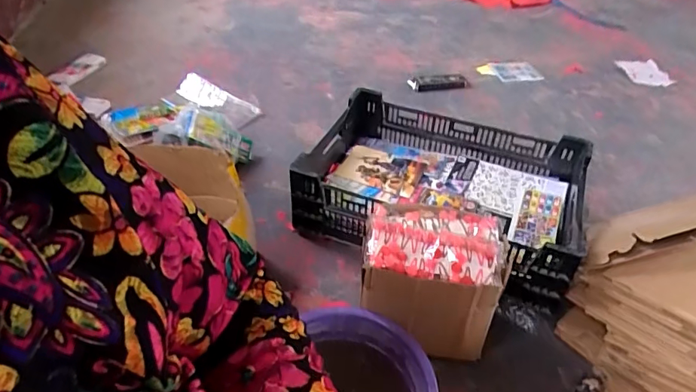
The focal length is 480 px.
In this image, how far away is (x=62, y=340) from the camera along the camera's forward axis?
6.89 inches

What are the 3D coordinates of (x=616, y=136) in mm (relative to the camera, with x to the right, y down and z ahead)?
(821, -181, 1463)

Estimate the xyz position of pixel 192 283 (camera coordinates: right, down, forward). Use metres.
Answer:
(-0.083, 0.047, 0.256)

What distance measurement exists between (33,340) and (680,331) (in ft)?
2.954

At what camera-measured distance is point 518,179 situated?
1183mm

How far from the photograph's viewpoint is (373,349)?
33.62 inches

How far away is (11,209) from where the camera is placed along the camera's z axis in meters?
0.169

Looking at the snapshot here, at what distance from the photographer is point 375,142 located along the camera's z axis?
4.464 ft

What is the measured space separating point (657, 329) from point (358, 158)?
752 mm

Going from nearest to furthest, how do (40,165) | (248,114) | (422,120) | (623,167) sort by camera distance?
(40,165) < (422,120) < (623,167) < (248,114)

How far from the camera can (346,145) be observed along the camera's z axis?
135.7 centimetres

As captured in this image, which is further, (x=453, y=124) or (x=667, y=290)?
(x=453, y=124)

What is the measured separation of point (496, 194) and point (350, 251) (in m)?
0.377

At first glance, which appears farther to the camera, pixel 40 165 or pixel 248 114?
pixel 248 114

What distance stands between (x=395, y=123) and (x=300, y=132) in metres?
0.386

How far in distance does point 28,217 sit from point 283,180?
1128mm

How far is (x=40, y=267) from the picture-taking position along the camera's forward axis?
168mm

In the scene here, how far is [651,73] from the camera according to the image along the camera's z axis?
1.766 m

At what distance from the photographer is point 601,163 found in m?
1.405

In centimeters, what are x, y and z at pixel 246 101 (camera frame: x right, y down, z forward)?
(-33.5, -31.2, 158.0)

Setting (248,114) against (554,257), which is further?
(248,114)

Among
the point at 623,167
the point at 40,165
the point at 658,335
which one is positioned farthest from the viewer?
the point at 623,167

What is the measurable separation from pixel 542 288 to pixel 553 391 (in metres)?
0.190
